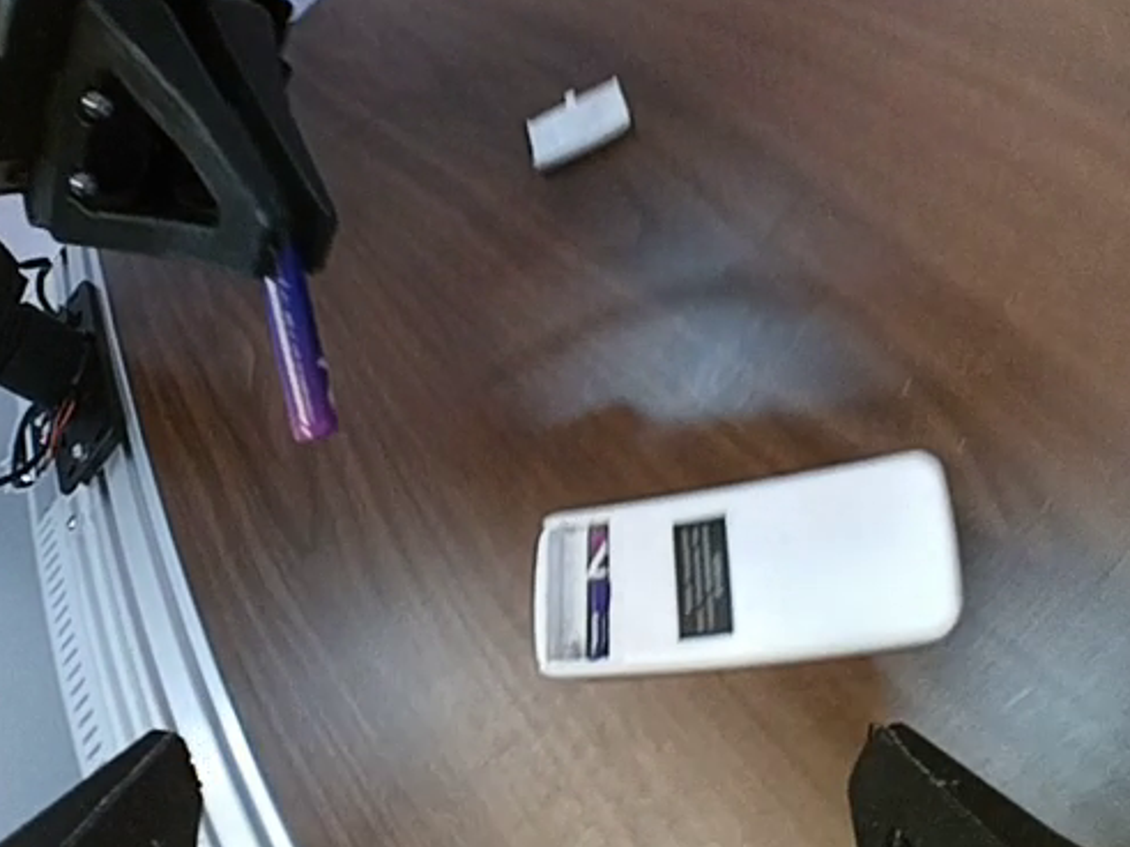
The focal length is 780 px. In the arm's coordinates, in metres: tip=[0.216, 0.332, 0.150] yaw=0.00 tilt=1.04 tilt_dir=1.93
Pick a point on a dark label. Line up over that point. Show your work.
Dark label: at (700, 546)
Going straight down, the gripper lands at: (784, 769)
Gap right in the picture ≈ -0.015 m
Gap up in the picture ≈ 0.068 m
Picture right, in the arm's axes = (cos(yaw), sin(yaw)) = (cos(0.00), sin(0.00)) = (1.000, 0.000)
Picture up, in the arm's axes = (-sin(yaw), cos(yaw)) = (0.000, 1.000)
Move = gap right · picture right + gap up · picture up = -0.015 · (1.000, 0.000) + 0.068 · (0.000, 1.000) = (-0.015, 0.068) m
New position = tip + move = (0.216, 0.332) + (-0.015, 0.068) = (0.201, 0.400) m
Length of the move = √((-0.015)² + 0.068²) = 0.070 m
Lined up before moving (within 0.02 m)? 0.070 ≥ 0.02, so no
